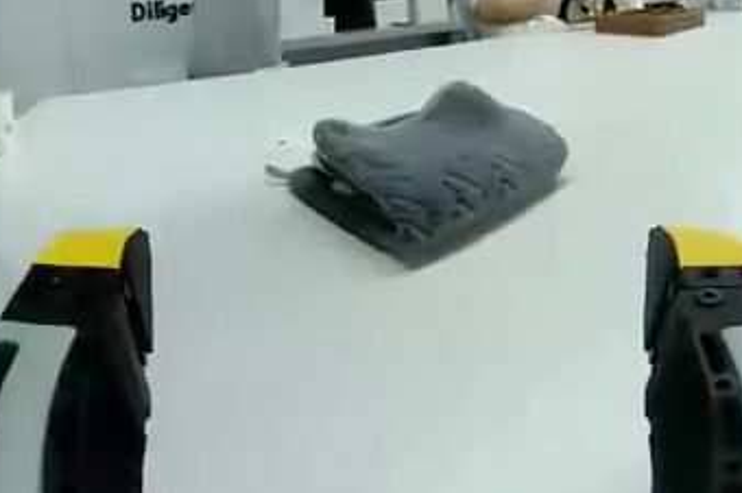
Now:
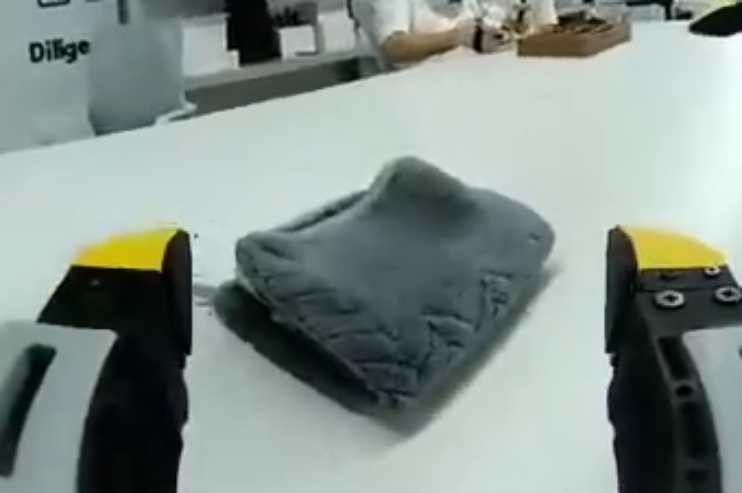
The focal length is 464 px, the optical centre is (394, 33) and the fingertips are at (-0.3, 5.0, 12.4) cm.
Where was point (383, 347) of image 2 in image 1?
[406, 191]
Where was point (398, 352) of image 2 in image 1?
[416, 195]
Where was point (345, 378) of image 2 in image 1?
[377, 216]
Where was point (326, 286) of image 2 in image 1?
[375, 152]
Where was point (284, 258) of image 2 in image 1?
[348, 135]
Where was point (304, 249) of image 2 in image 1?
[365, 133]
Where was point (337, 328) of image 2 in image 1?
[375, 176]
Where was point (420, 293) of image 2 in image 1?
[443, 162]
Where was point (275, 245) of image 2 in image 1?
[343, 127]
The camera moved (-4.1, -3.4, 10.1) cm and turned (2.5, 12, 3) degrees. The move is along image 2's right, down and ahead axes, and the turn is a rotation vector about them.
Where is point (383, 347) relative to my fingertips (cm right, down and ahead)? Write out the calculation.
Same point in image 1: (406, 191)
Lens distortion: too large to triangulate
Depth ≈ 18.6 cm
Right of the camera ≈ -0.6 cm
Down from the camera ≈ 15.2 cm
Offset = (right, down, depth) - fingertips = (-0.6, 15.2, 18.6) - (-0.3, 5.0, 12.4) = (-0.3, 10.2, 6.2) cm
Would closing now pinch that exact spot? no
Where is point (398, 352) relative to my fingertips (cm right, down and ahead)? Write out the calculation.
Same point in image 1: (416, 195)
Lens distortion: too large to triangulate
Depth ≈ 18.6 cm
Right of the camera ≈ 0.2 cm
Down from the camera ≈ 15.5 cm
Offset = (right, down, depth) - fingertips = (0.2, 15.5, 18.6) - (-0.3, 5.0, 12.4) = (0.5, 10.5, 6.2) cm
Would closing now pinch that exact spot? no
